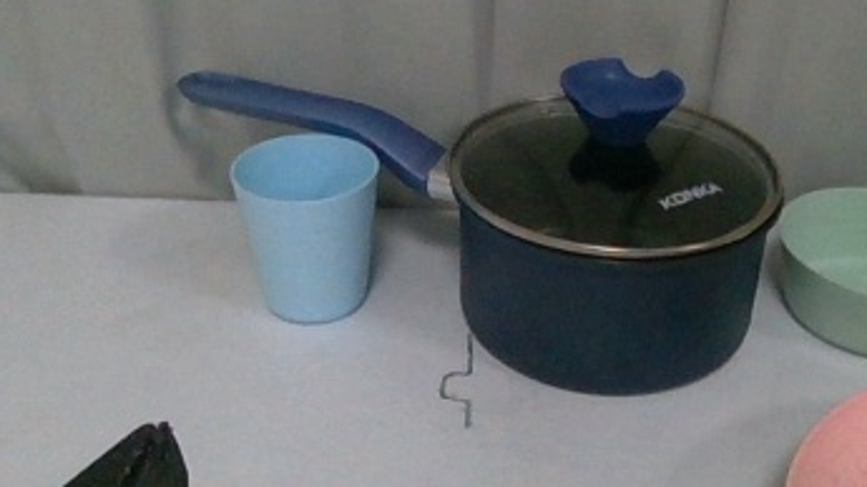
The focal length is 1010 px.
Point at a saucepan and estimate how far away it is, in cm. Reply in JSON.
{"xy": [662, 189], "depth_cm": 49.5}
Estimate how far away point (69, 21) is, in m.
0.566
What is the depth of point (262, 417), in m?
0.488
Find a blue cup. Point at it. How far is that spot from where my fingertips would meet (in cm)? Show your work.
Where the fingertips would meet: pixel (567, 434), depth ≈ 10.2 cm
Blue cup: pixel (320, 239), depth ≈ 51.5 cm
Ahead = object depth − fingertip depth = 51.5 − 10.2 = 41.3 cm
Right of the fingertips ≈ -9.0 cm
Down from the fingertips ≈ -1.3 cm
Distance = √(ahead² + right² + down²) = √(41.3² + (-9.0)² + (-1.3)²) = 42.3 cm
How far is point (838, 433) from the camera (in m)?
0.438
